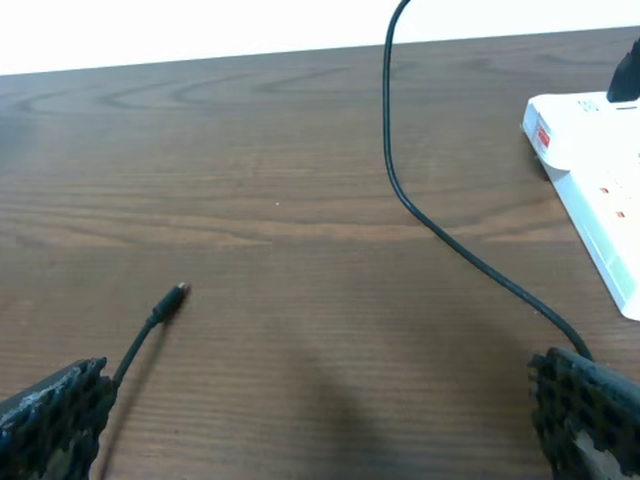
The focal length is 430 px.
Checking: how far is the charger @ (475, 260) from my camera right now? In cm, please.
It's about 26.4 centimeters away.

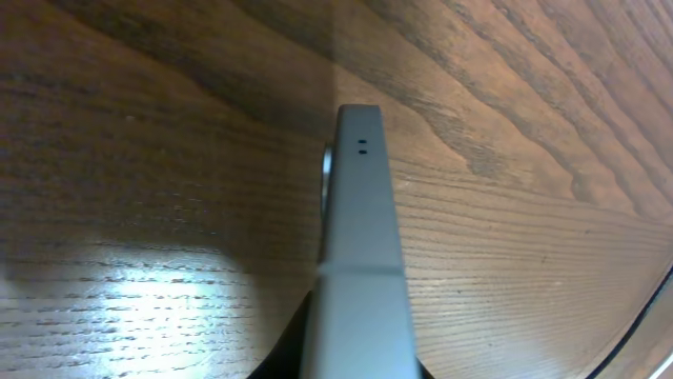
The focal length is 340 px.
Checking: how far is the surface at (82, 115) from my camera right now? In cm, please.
It's about 6.5 centimeters away.

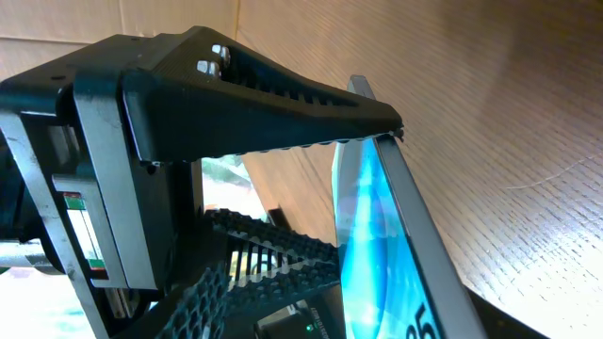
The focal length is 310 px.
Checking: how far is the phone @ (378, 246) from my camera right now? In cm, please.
It's about 10.0 centimeters away.

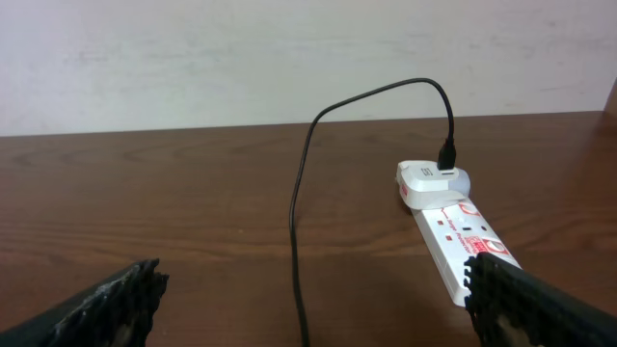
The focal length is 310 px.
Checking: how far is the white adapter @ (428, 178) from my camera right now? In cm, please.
It's about 33.1 centimeters away.

